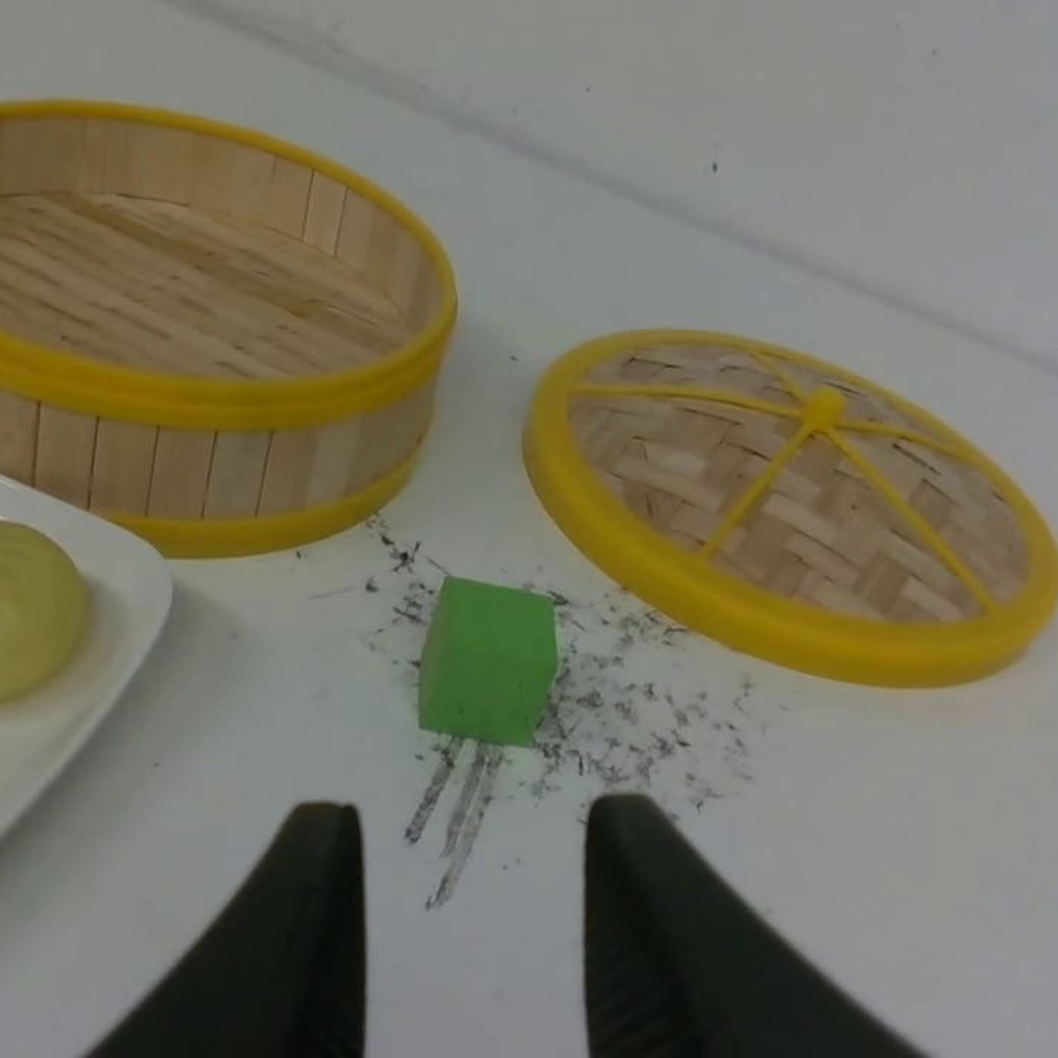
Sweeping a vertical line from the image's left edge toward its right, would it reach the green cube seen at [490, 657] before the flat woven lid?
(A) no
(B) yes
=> B
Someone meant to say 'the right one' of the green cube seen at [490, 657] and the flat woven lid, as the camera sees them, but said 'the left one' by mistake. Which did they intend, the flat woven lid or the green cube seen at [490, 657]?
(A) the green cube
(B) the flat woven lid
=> B
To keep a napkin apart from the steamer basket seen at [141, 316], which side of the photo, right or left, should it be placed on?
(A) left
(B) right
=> B
